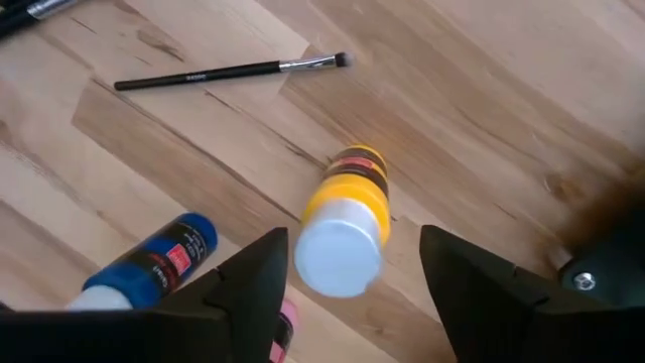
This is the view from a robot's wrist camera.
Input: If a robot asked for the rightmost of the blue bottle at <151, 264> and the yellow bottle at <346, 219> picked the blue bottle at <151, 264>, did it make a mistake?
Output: yes
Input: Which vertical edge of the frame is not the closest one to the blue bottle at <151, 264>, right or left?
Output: right
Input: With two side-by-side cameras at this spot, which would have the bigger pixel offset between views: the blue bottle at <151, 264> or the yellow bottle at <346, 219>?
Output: the yellow bottle
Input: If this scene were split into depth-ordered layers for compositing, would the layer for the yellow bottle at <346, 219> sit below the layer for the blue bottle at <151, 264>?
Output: no
